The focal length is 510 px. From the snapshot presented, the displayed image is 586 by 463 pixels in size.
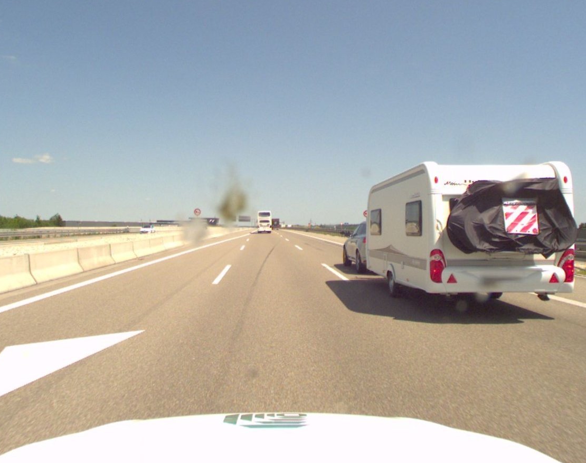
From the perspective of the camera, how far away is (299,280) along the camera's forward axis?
45.7 feet

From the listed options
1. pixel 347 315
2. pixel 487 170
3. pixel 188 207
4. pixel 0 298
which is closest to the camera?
pixel 487 170

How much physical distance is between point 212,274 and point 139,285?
10.3 feet

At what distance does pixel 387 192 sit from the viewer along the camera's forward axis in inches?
439

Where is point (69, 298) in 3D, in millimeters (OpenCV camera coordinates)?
(-4665, 1372, 10361)

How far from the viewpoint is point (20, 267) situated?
41.0 ft

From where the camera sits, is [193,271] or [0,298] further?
[193,271]

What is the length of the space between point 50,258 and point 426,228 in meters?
10.8

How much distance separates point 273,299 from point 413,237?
3052 mm

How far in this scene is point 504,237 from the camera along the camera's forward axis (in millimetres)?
6669

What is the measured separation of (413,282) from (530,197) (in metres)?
2.89

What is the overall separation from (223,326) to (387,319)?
2.61 metres

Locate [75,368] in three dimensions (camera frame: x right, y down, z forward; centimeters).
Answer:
(-236, 145, 540)

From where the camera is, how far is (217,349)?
626cm

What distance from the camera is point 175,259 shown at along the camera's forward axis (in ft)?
74.2

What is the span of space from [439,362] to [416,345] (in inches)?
31.6

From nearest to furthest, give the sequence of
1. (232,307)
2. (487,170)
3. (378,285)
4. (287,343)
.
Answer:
(287,343) < (487,170) < (232,307) < (378,285)

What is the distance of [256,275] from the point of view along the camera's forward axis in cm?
1524

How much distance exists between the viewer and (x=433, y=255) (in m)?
8.07

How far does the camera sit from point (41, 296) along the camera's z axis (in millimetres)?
10630

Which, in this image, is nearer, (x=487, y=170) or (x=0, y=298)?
(x=487, y=170)

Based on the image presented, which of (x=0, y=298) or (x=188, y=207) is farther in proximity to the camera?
(x=188, y=207)

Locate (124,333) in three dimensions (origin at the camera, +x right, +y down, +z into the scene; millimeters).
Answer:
(-2377, 1407, 7060)
